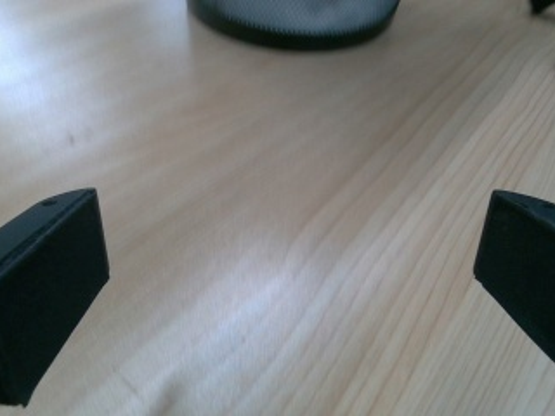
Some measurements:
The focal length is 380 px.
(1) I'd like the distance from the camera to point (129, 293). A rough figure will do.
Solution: 16 centimetres.
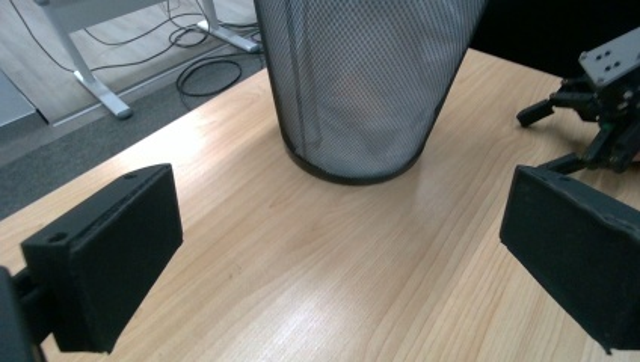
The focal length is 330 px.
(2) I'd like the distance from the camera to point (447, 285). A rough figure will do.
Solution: 30 centimetres.
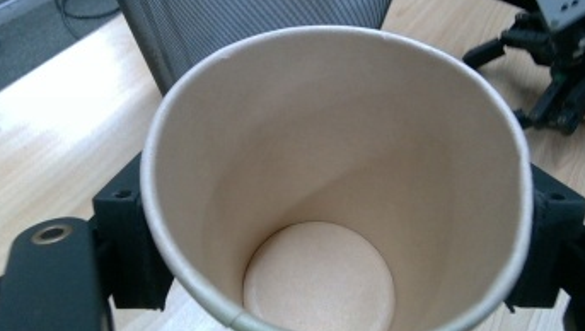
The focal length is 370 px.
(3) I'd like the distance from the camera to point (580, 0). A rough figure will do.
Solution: 28 centimetres.
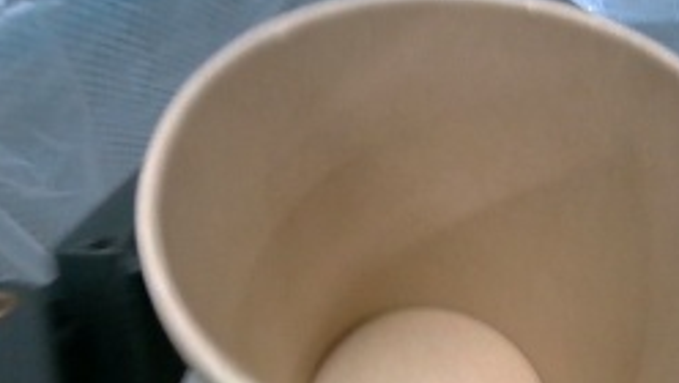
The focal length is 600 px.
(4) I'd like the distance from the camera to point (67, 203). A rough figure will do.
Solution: 19 centimetres.
